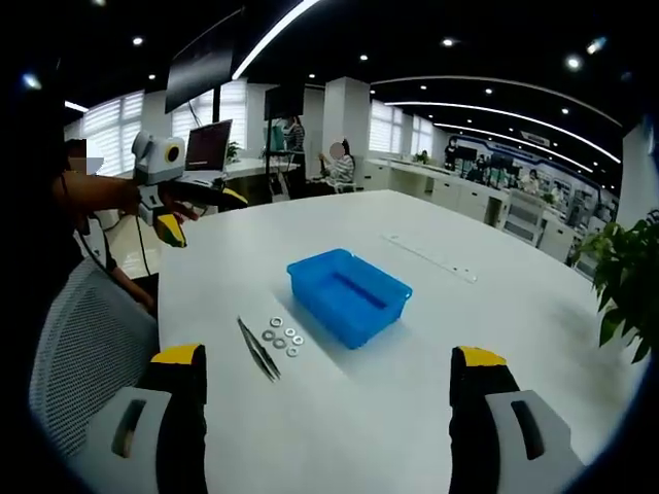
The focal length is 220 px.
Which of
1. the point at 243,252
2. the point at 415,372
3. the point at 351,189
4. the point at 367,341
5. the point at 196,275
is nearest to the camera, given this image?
the point at 415,372

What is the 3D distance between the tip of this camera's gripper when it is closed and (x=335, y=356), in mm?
151

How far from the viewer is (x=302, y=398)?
0.653ft

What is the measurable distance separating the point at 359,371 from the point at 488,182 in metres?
5.31

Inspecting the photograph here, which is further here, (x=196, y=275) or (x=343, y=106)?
(x=343, y=106)

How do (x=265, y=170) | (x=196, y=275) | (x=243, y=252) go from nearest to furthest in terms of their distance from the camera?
(x=196, y=275), (x=243, y=252), (x=265, y=170)

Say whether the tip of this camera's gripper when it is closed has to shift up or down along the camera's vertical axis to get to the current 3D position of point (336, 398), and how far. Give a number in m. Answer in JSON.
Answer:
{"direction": "down", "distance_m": 0.102}

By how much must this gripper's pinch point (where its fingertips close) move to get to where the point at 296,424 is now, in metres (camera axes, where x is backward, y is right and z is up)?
(-0.044, -0.041, -0.117)

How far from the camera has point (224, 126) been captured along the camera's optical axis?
2.381 ft

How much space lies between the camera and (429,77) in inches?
103.59

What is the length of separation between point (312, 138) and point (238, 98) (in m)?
1.90

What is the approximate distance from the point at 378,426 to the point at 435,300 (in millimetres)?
260

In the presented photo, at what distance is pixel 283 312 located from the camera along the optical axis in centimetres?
32.5

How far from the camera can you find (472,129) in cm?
428.1

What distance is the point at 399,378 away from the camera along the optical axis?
226 mm

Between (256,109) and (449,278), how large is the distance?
4609 mm

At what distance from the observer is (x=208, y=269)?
40.9cm

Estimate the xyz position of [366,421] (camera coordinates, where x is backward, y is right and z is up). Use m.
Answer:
(-0.176, 0.036, -0.180)

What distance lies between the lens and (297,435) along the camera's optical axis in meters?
0.16

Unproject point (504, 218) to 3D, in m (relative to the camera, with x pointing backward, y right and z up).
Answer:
(-1.778, 1.849, 0.351)

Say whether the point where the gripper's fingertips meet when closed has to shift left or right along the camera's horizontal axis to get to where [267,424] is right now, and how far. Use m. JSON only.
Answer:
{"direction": "left", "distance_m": 0.070}

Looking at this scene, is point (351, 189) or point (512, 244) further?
point (351, 189)

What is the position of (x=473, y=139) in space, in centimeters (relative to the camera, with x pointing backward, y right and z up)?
(-451.0, 392.8, 311.1)

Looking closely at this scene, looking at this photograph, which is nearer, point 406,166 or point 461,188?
point 461,188

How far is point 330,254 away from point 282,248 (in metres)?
0.16

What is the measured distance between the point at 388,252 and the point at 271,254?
0.28 meters

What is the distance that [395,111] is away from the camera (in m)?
4.97
